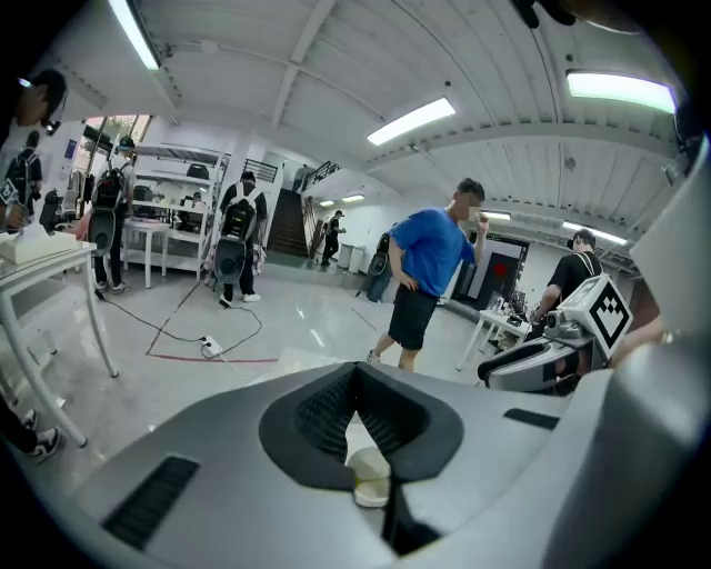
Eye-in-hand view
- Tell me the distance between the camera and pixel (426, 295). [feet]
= 3.4
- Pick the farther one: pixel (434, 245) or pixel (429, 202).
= pixel (429, 202)
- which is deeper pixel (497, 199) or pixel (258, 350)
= pixel (497, 199)
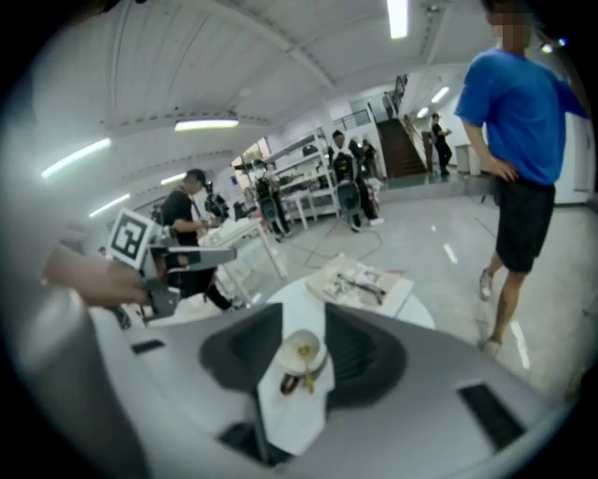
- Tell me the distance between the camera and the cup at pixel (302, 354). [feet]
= 0.7
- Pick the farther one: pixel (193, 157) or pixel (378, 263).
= pixel (193, 157)
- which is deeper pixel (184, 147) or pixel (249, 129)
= pixel (249, 129)
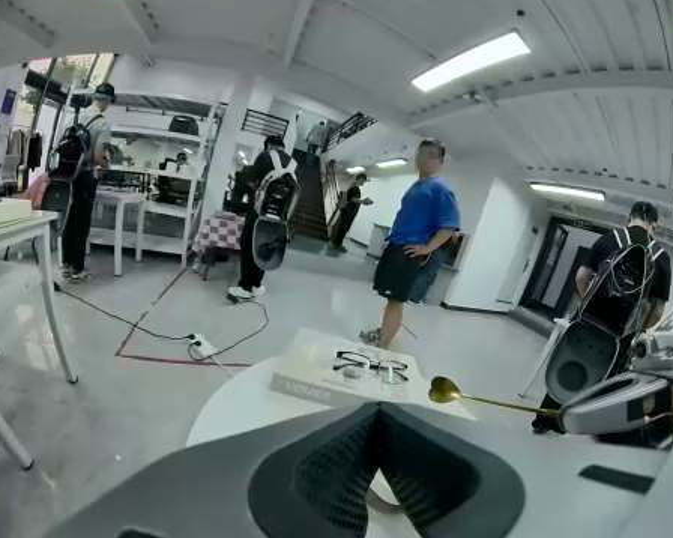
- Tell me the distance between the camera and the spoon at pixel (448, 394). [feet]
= 0.6
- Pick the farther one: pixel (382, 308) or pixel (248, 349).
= pixel (382, 308)
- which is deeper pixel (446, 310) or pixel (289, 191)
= pixel (446, 310)
